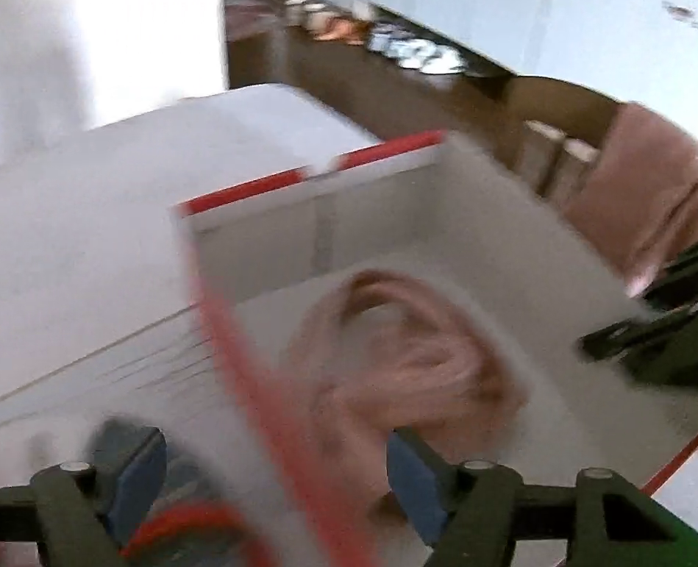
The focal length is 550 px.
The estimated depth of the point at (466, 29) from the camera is 7 feet.
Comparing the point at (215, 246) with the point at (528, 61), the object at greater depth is the point at (528, 61).
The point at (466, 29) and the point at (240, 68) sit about 3 feet from each other.
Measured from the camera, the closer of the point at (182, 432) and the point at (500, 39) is the point at (182, 432).
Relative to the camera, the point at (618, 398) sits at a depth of 1 foot.
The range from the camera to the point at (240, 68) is 7 feet.
